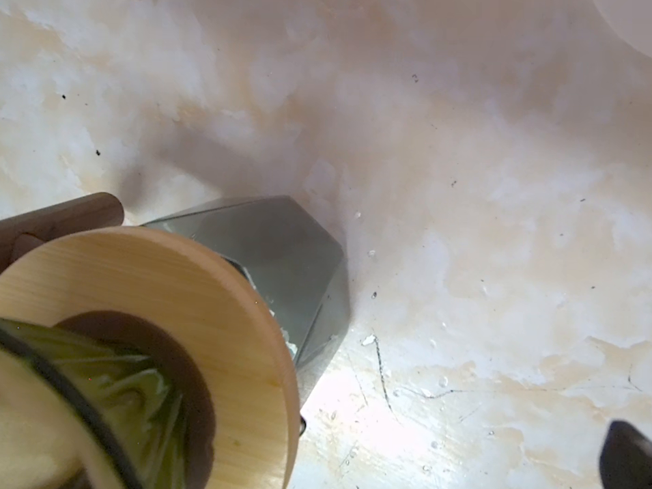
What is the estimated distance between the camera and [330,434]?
0.245 m

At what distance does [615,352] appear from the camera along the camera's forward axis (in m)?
0.208

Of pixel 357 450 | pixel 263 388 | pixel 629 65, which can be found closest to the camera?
pixel 263 388

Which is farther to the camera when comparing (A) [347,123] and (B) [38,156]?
(B) [38,156]

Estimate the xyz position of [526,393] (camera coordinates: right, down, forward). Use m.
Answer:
(0.097, 0.066, 0.220)

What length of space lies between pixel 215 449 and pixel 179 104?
162 millimetres

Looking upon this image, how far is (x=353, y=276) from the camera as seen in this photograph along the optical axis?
22.9 centimetres

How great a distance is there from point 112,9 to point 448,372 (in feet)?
0.783

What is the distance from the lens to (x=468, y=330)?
0.221 metres

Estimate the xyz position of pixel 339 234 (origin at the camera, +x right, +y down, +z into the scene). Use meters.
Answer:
(0.008, -0.006, 0.228)

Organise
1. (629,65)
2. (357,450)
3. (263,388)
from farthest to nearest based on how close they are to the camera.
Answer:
(357,450) > (629,65) > (263,388)

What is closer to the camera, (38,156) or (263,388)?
(263,388)

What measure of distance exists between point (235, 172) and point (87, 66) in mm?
93

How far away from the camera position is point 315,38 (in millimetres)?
215

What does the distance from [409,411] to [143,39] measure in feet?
0.720

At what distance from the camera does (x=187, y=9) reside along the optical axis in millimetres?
227

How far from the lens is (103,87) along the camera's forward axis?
0.796ft

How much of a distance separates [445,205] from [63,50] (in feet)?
0.686

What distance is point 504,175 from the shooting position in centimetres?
20.6

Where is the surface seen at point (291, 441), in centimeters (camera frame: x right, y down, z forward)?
(-0.8, 4.8, 13.0)

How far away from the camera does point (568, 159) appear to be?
19.9cm

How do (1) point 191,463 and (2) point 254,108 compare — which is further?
(2) point 254,108

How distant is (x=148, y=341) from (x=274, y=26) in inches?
5.97
